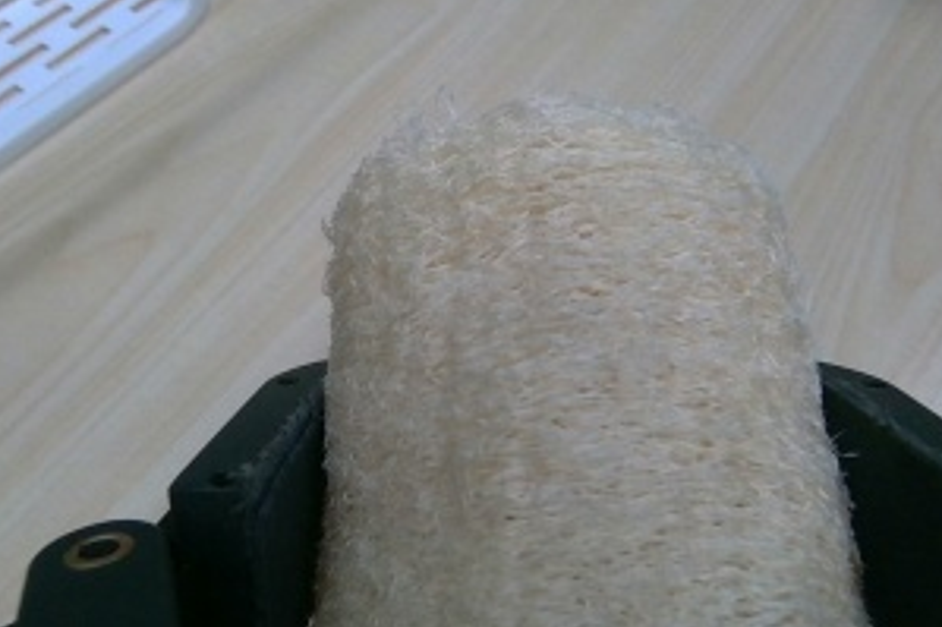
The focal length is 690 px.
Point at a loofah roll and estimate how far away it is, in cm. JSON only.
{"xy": [590, 581], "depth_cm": 5.8}
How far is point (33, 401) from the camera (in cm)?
15.6
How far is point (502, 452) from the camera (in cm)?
6.3
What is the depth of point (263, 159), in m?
0.189
